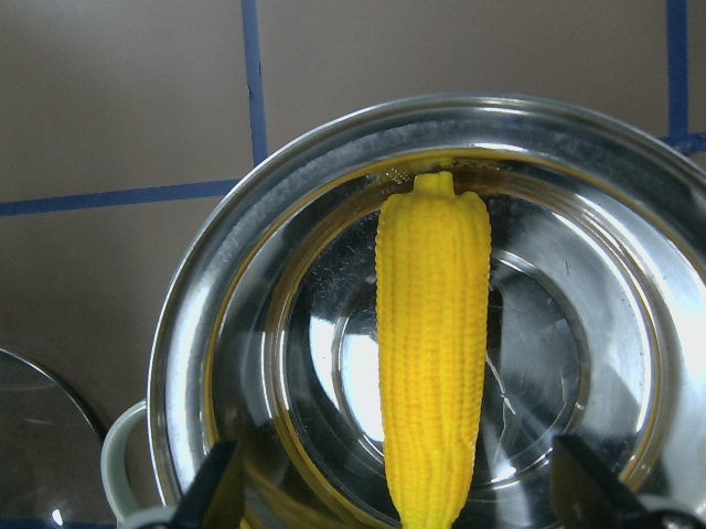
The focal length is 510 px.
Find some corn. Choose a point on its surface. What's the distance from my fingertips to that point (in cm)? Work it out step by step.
Where the fingertips would meet: at (393, 450), depth ≈ 16.0 cm
Corn: at (432, 252), depth ≈ 22.3 cm
Ahead = object depth − fingertip depth = 22.3 − 16.0 = 6.3 cm
Right of the fingertips ≈ 2.2 cm
Down from the fingertips ≈ -6.4 cm
Distance = √(ahead² + right² + down²) = √(6.3² + 2.2² + (-6.4)²) = 9.2 cm
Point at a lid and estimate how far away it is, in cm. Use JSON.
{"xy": [266, 352], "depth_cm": 26.4}
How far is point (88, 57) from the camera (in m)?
0.350
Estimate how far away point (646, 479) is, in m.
0.219
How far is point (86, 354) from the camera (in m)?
0.370
